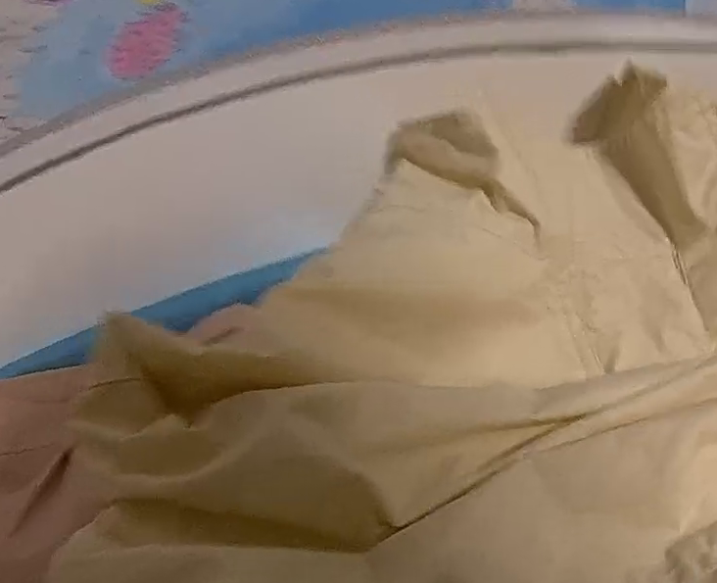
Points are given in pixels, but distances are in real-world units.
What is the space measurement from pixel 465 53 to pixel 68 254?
0.209m

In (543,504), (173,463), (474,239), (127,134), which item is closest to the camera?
(543,504)

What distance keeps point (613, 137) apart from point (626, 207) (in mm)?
54

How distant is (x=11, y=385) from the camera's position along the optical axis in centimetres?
27.6

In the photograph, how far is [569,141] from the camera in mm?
299

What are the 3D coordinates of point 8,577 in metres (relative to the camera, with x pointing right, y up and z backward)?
(-0.127, -0.085, -0.167)

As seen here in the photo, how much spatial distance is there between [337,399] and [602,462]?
7.0 centimetres

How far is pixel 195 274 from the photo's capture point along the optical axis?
303 mm

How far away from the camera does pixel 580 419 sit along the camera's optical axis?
0.151 metres

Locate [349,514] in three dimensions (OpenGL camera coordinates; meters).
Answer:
(-0.003, -0.055, -0.143)

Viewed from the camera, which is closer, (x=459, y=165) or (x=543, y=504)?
(x=543, y=504)

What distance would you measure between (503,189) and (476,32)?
8.7cm

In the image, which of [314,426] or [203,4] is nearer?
[314,426]

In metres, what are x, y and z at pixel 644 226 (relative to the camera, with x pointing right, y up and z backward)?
(0.120, 0.033, -0.241)

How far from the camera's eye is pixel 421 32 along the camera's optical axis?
26.1cm

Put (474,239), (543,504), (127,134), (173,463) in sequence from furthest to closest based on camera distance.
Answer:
(127,134), (474,239), (173,463), (543,504)

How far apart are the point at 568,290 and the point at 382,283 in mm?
77

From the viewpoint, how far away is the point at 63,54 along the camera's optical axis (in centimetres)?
23.3

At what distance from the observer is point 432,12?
0.841ft

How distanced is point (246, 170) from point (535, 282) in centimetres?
14.5

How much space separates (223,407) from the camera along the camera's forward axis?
0.160 m

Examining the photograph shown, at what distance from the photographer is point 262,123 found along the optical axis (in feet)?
0.894

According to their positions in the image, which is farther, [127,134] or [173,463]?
[127,134]
